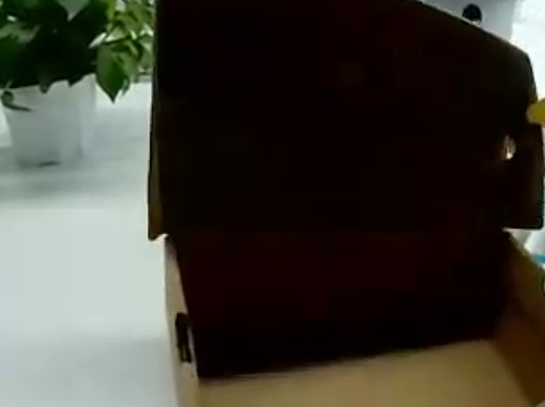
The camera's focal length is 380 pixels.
What's the camera-distance offset of the shoe box near 372,380 beyond pixel 190,114?
=> 34 millimetres
Say the depth of pixel 138,63.
=> 480 millimetres
Estimate the distance between the camera and pixel 132,27.
=> 503 millimetres
